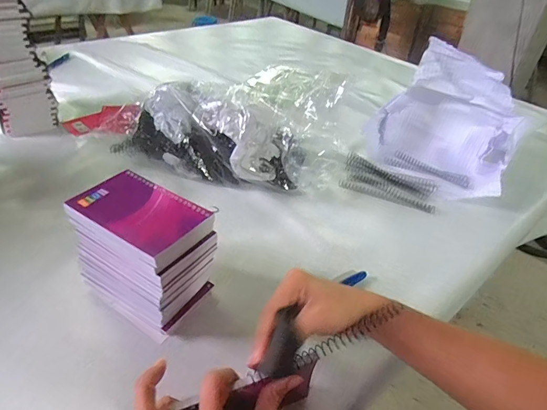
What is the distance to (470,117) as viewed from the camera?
69.0 cm

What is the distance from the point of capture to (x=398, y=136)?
722 millimetres

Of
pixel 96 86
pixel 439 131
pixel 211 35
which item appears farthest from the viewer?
pixel 211 35

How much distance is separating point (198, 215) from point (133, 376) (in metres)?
0.174

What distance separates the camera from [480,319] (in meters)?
1.362

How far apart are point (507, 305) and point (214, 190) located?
1.328 meters

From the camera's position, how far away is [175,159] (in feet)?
2.018

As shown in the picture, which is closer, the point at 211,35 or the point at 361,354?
the point at 361,354

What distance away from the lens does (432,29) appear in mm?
2162

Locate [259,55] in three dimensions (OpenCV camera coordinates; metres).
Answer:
(-0.046, -0.477, 1.190)

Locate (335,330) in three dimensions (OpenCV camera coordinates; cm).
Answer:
(5.4, 11.0, 32.6)

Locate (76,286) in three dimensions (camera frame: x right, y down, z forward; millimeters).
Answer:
(-241, 99, 458)

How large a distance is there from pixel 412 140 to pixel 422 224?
21.1cm

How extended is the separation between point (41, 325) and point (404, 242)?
1.572 feet

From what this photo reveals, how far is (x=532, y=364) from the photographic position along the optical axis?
32.8cm

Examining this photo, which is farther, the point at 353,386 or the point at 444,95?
the point at 444,95

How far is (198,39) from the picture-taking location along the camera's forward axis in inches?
48.21

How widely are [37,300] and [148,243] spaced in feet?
0.665

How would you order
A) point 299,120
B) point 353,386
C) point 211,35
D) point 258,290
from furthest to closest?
point 211,35, point 299,120, point 258,290, point 353,386

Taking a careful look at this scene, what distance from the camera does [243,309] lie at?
44.1 cm

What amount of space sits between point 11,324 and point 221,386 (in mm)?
286

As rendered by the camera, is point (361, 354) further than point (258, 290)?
No

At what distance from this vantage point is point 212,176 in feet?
2.037
